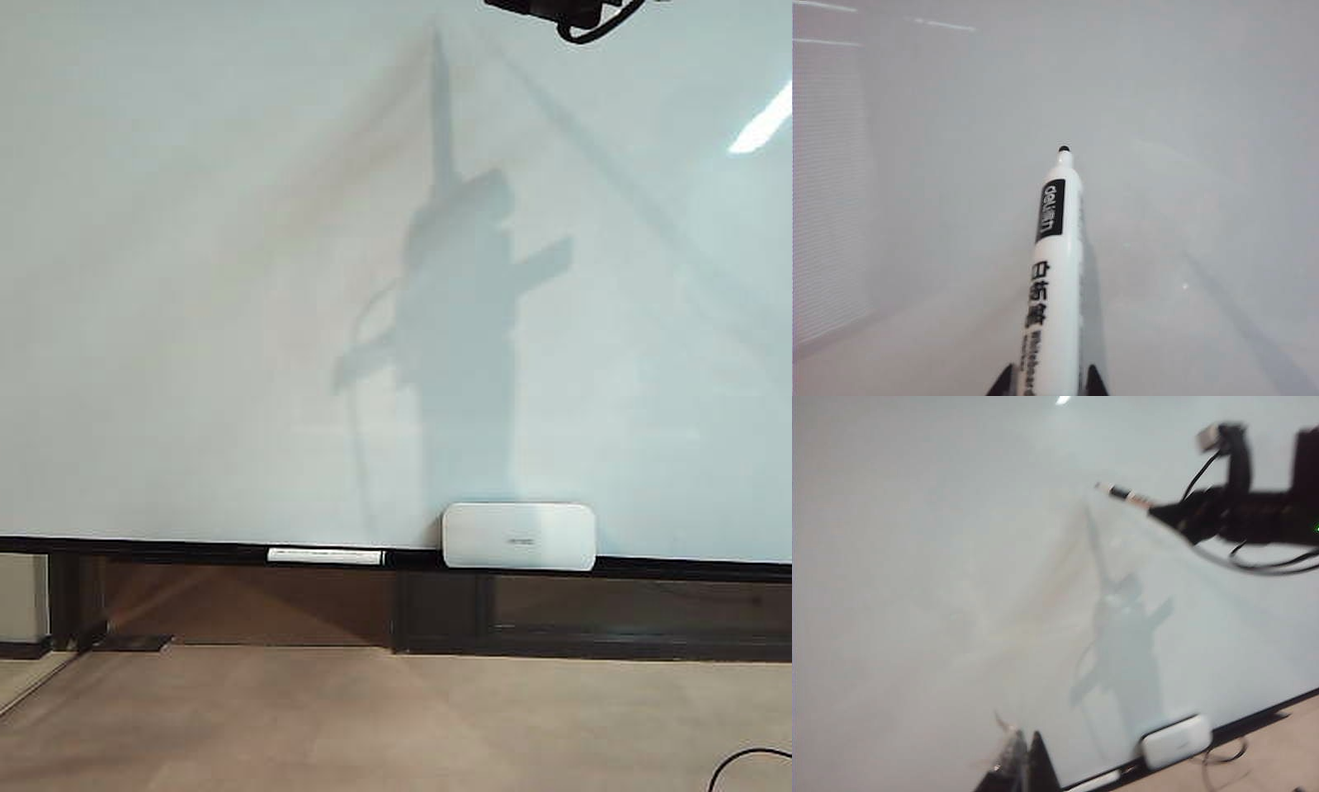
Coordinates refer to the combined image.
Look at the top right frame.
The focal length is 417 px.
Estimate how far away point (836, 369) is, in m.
0.360
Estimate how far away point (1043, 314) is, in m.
0.102
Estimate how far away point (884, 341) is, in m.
0.322
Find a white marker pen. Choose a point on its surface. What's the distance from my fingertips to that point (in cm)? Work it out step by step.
Where the fingertips would meet: pixel (1052, 374), depth ≈ 9.6 cm
White marker pen: pixel (1048, 276), depth ≈ 11.1 cm
Forward = object depth − fingertip depth = 11.1 − 9.6 = 1.5 cm
Right of the fingertips ≈ -0.2 cm
Down from the fingertips ≈ -2.0 cm
Straight-line distance = √(forward² + right² + down²) = √(1.5² + (-0.2)² + (-2.0)²) = 2.5 cm
